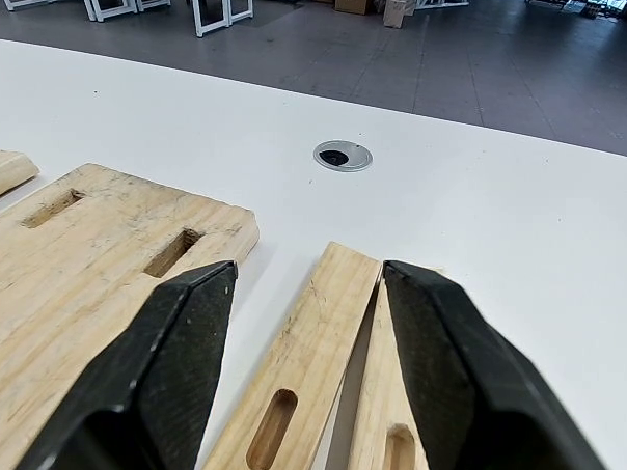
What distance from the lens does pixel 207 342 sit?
0.254ft

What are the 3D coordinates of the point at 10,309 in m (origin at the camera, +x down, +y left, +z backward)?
(0.034, 0.137, -0.140)

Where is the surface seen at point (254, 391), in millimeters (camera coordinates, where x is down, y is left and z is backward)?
(65, 24, -128)

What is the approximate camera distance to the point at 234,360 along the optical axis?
0.519 ft

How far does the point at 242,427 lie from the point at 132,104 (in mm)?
376

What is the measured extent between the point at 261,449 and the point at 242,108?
13.80 inches

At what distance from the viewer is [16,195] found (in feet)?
0.772

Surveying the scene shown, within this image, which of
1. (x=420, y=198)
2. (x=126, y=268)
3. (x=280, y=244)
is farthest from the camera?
(x=420, y=198)

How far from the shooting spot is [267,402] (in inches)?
4.91

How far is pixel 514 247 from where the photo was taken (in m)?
0.234

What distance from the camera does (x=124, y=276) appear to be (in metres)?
0.158

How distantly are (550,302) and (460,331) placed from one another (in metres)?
0.187

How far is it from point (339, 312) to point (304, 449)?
62 mm

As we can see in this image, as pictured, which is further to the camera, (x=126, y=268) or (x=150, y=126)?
(x=150, y=126)

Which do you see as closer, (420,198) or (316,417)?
(316,417)

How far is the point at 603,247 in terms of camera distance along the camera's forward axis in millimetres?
240

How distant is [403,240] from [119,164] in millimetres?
247

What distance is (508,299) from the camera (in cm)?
19.9

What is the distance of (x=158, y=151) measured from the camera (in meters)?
0.296

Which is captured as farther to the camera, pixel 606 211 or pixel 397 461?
pixel 606 211

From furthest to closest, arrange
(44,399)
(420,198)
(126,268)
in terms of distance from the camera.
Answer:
1. (420,198)
2. (126,268)
3. (44,399)

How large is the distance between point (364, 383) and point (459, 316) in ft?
0.282

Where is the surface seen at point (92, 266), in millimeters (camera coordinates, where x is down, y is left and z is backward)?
(16, 113, -162)
